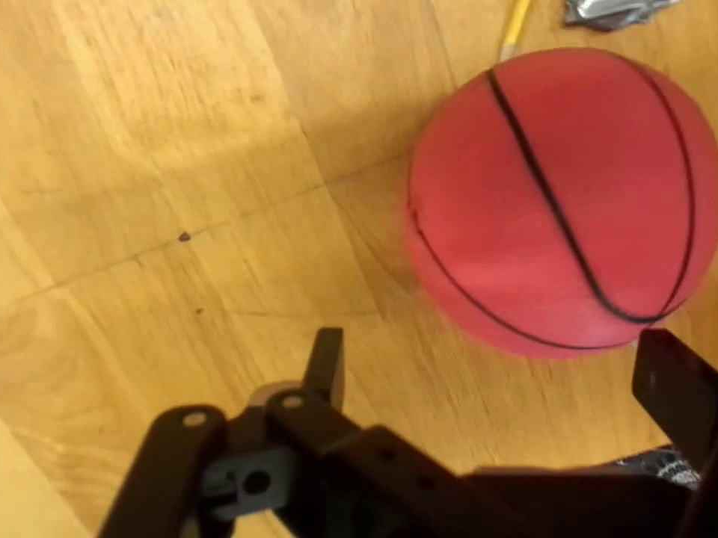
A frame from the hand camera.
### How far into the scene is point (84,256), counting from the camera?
about 299 millimetres

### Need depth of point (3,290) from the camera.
about 307 millimetres

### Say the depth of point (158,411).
about 334 millimetres

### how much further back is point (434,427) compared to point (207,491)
about 238 millimetres

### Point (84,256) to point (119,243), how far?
about 21 millimetres

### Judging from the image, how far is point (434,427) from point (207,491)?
about 256 millimetres

